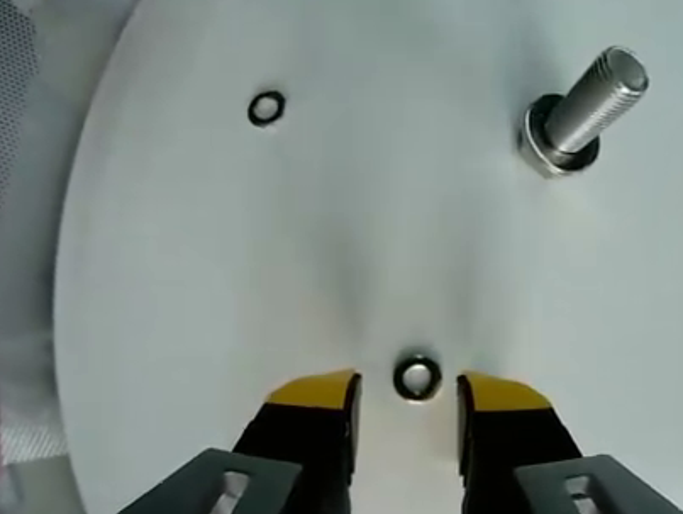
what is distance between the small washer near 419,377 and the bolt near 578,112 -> ~11.4 cm.
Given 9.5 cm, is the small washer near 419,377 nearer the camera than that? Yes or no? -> No.
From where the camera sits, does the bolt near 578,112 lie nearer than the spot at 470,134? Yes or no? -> Yes.
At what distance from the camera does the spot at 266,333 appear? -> ~14.4 cm.
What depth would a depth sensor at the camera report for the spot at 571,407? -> ~12.3 cm.
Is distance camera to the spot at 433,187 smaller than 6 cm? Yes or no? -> No.
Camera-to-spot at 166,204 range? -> ~15.8 cm.
